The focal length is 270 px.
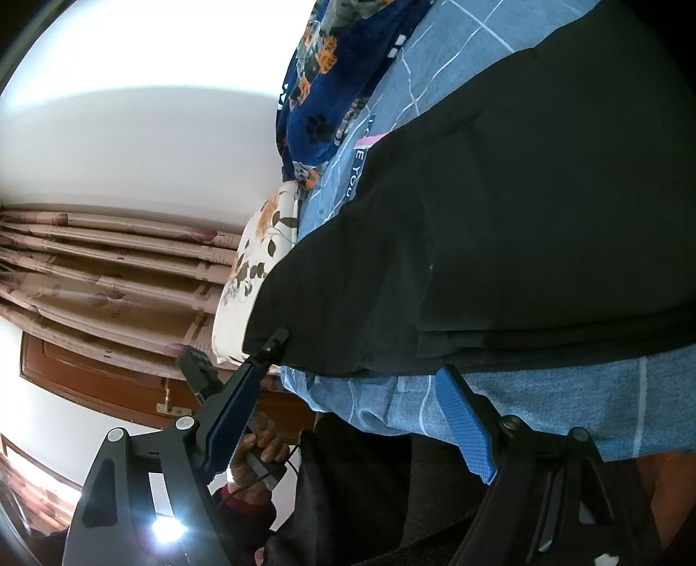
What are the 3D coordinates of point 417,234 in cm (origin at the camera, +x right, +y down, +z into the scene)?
(5.2, -4.4, 18.6)

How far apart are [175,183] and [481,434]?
1.208m

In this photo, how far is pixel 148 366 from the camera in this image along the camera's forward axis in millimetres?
913

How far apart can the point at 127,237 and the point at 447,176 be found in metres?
1.372

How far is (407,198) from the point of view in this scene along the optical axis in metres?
0.201

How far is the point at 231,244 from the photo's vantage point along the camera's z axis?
1.166 metres

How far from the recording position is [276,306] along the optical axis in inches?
15.08

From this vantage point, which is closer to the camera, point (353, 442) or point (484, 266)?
point (484, 266)

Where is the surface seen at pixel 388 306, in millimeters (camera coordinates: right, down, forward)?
(33, 9, 208)

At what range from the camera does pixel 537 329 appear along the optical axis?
9.1 cm

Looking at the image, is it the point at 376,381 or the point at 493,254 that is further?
the point at 376,381

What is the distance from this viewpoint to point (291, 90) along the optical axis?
0.480 m

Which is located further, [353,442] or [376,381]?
[353,442]

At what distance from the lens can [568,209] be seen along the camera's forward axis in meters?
0.080

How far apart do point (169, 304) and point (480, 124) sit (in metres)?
1.293

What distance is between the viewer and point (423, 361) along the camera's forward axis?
0.160 metres

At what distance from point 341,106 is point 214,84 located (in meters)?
0.423

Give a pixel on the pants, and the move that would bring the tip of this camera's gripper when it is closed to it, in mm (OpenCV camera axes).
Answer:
(522, 217), offset (83, -73, -26)
